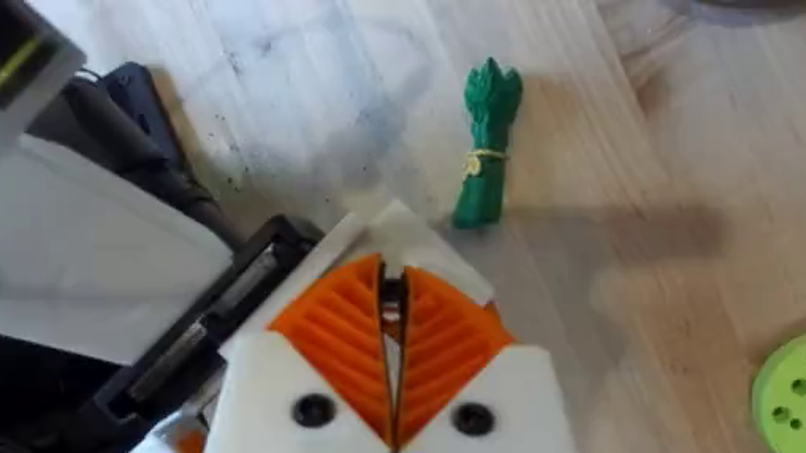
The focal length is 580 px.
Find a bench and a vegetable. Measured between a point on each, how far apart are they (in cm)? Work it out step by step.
Bench: pixel (626, 301), depth ≈ 36.3 cm
Vegetable: pixel (486, 143), depth ≈ 35.4 cm
Difference across the image ≈ 13.2 cm
Depth difference = 36.3 - 35.4 = 0.9 cm
Straight-line distance = √(difference across the image² + depth difference²) = √(13.2² + 0.9²) = 13.2 cm
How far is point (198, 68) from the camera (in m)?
0.412
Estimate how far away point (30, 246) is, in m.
0.166
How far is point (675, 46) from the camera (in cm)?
34.6
